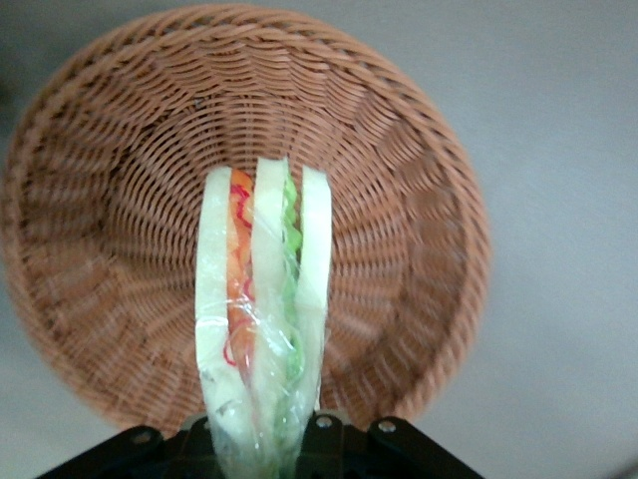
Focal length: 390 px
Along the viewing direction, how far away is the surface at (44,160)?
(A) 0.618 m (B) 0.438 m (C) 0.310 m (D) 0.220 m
D
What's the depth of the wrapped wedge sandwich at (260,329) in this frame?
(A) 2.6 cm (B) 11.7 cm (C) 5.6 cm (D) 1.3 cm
B
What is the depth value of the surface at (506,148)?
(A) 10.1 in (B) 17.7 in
A
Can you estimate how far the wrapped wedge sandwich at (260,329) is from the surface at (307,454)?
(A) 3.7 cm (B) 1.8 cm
A
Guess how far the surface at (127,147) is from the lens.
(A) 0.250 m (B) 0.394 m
A
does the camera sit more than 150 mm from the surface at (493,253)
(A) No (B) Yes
B
